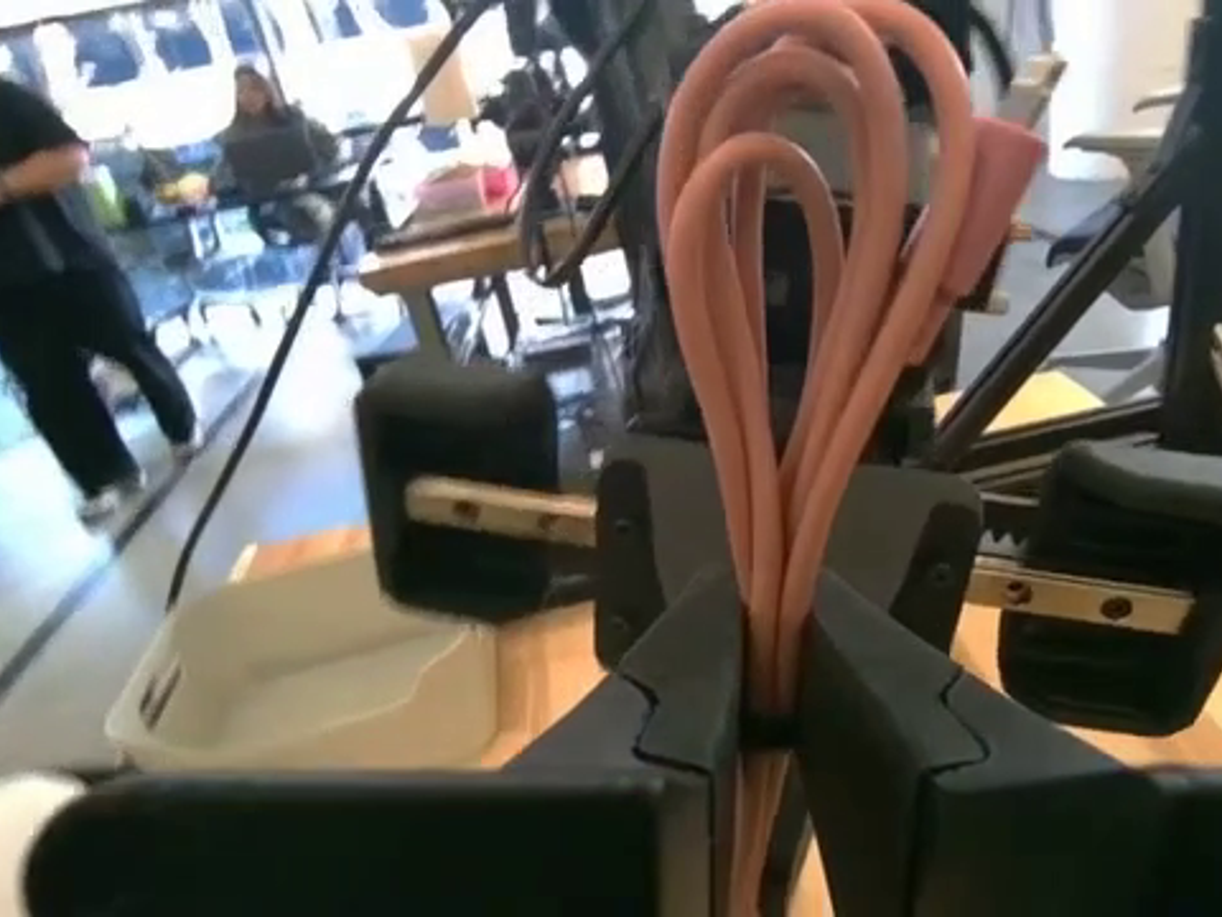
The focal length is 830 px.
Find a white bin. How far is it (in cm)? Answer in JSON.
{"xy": [296, 676], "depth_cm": 56.0}
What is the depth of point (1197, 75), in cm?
47.7
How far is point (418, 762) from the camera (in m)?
0.46
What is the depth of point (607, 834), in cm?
3.5
